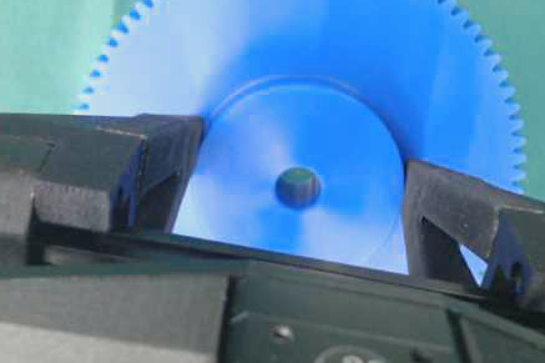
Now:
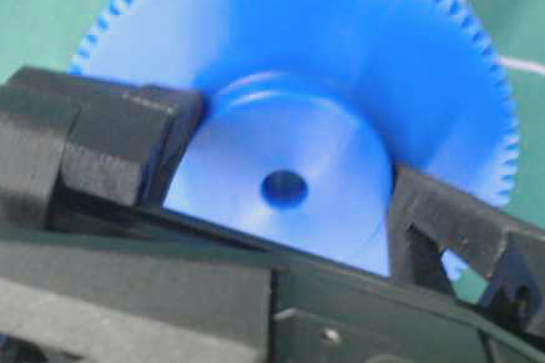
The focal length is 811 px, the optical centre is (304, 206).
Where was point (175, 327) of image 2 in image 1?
moved
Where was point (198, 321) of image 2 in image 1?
moved
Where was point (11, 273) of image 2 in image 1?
moved
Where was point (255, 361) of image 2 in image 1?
moved
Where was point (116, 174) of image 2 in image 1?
moved
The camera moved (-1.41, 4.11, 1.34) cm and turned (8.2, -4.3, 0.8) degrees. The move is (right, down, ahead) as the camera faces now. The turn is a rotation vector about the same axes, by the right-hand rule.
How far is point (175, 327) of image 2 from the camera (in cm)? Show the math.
Same point in image 1: it moved, so can't triangulate
Depth by eye ≈ 8.9 cm
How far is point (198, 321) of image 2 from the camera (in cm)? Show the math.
Same point in image 1: it moved, so can't triangulate
Depth by eye ≈ 9.1 cm
